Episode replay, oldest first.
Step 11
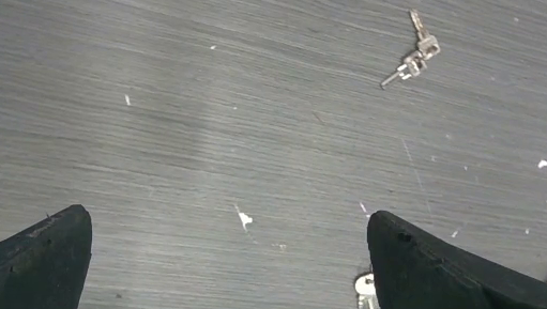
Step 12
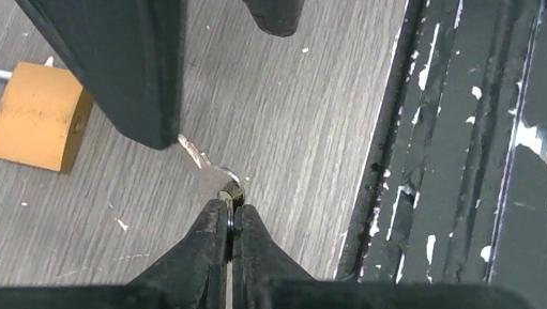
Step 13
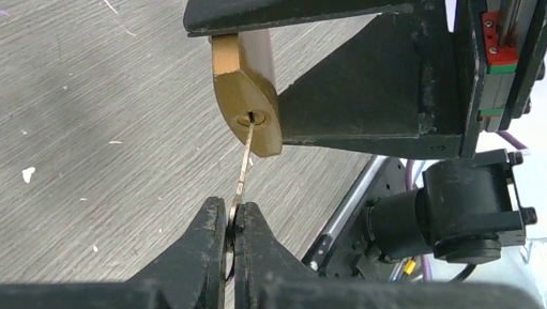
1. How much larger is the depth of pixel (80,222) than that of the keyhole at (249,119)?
5.1 inches
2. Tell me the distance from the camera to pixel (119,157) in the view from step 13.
12.6 inches
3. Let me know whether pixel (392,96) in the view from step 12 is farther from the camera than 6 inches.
yes
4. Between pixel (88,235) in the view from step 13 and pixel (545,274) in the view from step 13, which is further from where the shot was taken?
pixel (545,274) in the view from step 13
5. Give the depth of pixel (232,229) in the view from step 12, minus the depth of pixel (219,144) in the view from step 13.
-10.7 inches
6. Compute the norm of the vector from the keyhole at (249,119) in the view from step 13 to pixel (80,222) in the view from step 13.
7.2 inches
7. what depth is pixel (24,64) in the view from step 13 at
11.5 inches
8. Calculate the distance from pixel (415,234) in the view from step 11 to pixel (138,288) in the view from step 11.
10.5 inches
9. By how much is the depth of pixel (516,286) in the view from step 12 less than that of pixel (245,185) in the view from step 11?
4.4 inches
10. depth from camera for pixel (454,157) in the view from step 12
9.9 inches
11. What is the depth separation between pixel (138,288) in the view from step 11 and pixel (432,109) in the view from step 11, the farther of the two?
2.3 inches
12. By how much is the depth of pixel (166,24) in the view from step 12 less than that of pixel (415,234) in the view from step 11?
1.5 inches
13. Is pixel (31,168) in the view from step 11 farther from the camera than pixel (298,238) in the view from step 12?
yes
